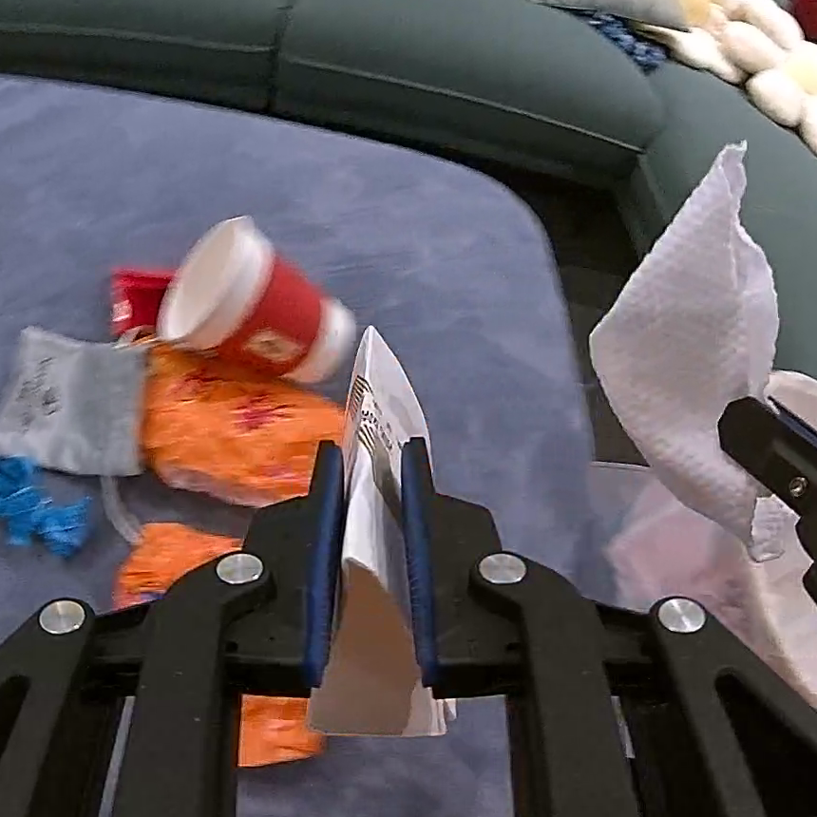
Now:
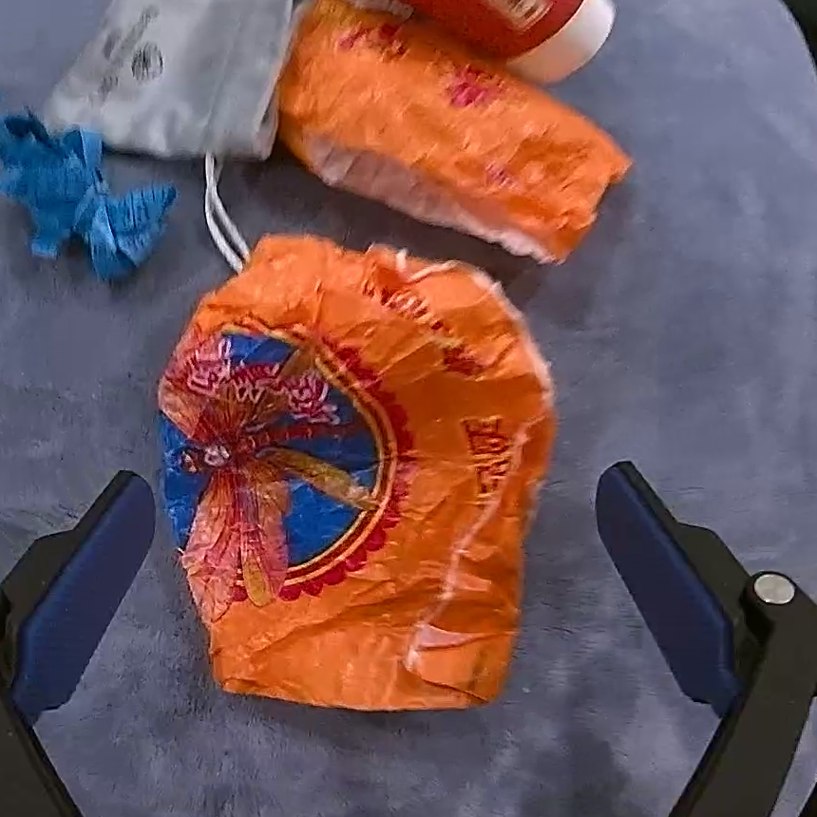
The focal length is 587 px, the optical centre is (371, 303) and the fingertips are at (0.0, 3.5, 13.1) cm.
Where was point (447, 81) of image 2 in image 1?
[241, 414]
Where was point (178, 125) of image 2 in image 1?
[81, 454]
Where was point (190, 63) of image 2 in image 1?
[79, 402]
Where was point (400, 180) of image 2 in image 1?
[218, 485]
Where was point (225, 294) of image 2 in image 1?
[134, 565]
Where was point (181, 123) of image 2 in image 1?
[83, 452]
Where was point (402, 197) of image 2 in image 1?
[221, 492]
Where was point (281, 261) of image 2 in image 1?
[162, 540]
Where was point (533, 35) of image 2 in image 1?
[293, 364]
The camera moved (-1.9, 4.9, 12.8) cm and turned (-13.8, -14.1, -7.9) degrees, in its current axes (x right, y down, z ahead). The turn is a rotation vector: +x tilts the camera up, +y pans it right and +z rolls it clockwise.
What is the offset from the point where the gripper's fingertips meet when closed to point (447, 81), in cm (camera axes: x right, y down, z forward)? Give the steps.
Match in image 1: (241, 414)
Lens distortion: too large to triangulate
Depth ≈ 17.4 cm
Right of the camera ≈ 2.4 cm
Down from the camera ≈ -7.0 cm
From the fingertips = (right, down, depth) - fingertips = (2.4, -7.0, 17.4) - (0.0, 3.5, 13.1) = (2.4, -10.5, 4.3) cm
Between the fingers? no
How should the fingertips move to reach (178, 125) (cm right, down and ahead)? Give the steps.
Match in image 1: (81, 454)
Lens distortion: too large to triangulate
Depth ≈ 17.9 cm
Right of the camera ≈ -6.3 cm
Down from the camera ≈ -5.8 cm
From the fingertips = (right, down, depth) - fingertips = (-6.3, -5.8, 17.9) - (0.0, 3.5, 13.1) = (-6.3, -9.3, 4.8) cm
Between the fingers? no
